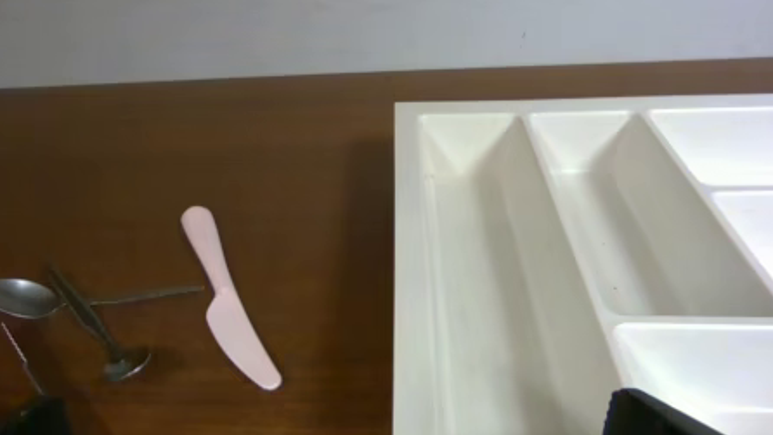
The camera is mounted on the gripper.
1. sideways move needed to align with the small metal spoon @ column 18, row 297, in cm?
20.2 centimeters left, approximately.
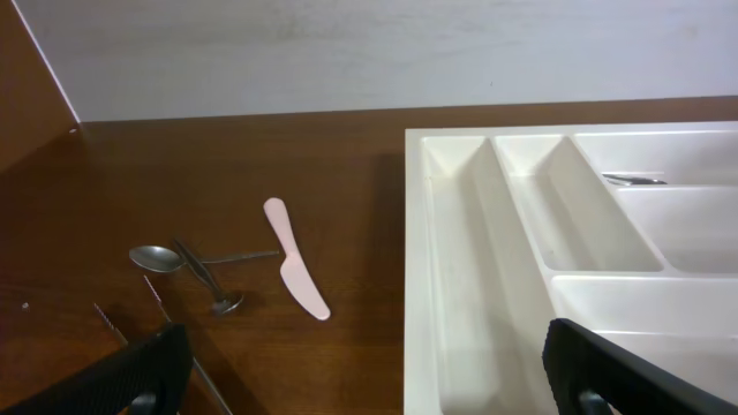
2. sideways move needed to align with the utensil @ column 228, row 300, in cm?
11.6 centimeters left, approximately.
